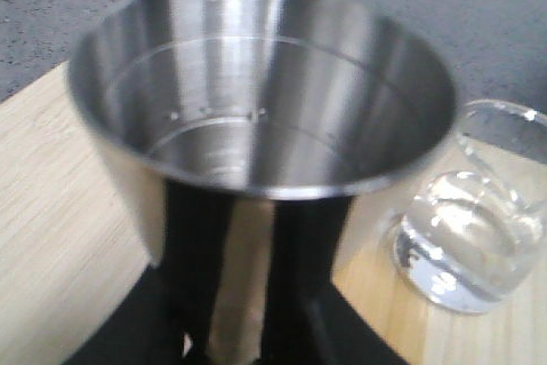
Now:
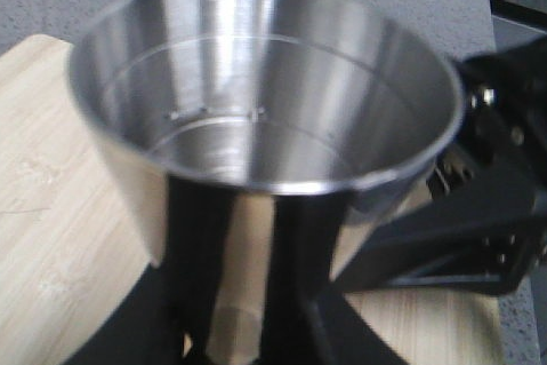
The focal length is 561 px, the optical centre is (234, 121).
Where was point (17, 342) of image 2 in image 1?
hidden
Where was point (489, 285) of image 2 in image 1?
moved
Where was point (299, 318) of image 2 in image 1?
on the gripper
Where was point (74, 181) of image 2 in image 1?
hidden
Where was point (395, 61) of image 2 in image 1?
moved
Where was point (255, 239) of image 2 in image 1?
moved
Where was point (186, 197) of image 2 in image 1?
on the gripper
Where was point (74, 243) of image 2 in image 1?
hidden
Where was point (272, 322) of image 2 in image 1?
on the gripper
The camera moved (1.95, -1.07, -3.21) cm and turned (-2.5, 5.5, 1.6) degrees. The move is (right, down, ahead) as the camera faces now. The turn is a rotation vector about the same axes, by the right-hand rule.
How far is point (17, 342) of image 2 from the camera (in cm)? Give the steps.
Match in image 1: hidden, so can't triangulate
Depth by eye ≈ 19.3 cm
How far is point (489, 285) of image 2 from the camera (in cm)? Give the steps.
Match in image 1: it moved, so can't triangulate
Depth by eye ≈ 19.8 cm
